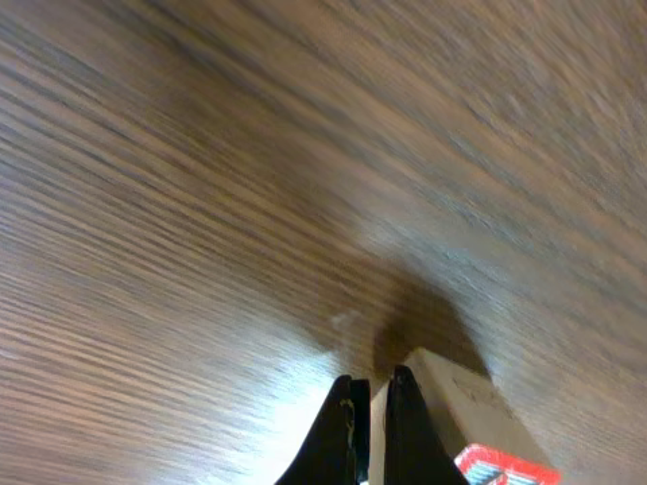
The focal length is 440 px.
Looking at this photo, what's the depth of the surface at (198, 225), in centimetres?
8.7 cm
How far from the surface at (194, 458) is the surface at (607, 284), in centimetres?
11.7 cm
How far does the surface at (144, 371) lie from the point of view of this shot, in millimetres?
99 mm
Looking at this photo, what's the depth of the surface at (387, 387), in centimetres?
10.9 cm
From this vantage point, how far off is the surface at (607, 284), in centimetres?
11.1 cm
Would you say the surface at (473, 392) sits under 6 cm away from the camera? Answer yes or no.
no
